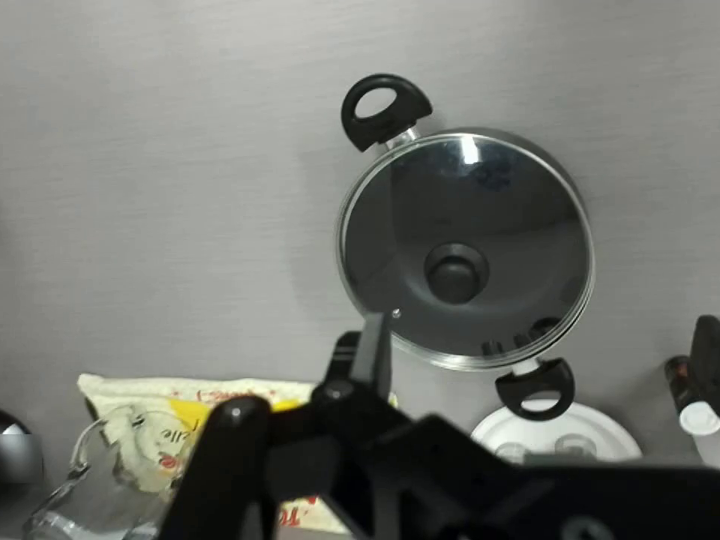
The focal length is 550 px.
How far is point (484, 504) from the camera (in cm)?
8.0
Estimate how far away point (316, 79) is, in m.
0.59
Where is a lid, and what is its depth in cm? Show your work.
Position in the image: (466, 246)
Edges: (343, 271), (587, 228)
Span in the image = √((587 − 343)² + (271 − 228)²) = 248 px
Physical span ≈ 24.1 cm
Depth = focal length × physical span / span in the image = 550 × 24.1 / 248 = 53.4 cm
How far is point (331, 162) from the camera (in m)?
0.62
